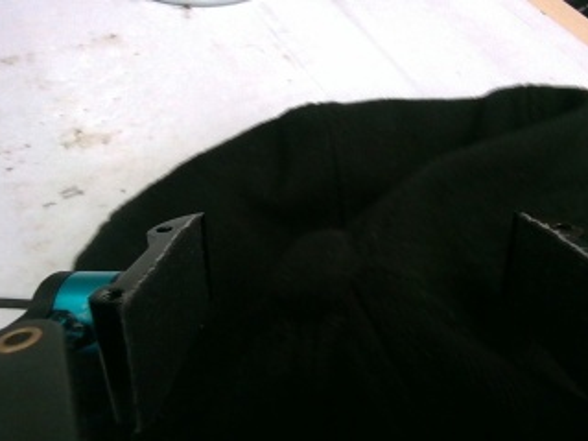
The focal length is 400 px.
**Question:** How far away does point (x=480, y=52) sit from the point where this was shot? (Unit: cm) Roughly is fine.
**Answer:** Roughly 26 centimetres

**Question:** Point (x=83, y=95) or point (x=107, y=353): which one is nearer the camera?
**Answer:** Point (x=107, y=353)

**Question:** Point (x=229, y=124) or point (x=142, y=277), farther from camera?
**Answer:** Point (x=229, y=124)

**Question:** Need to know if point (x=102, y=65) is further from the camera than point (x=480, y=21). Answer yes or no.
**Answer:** No

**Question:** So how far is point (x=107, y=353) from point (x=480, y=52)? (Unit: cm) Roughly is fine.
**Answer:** Roughly 28 centimetres

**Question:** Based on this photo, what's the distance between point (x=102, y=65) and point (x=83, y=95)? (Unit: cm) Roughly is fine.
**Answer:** Roughly 2 centimetres

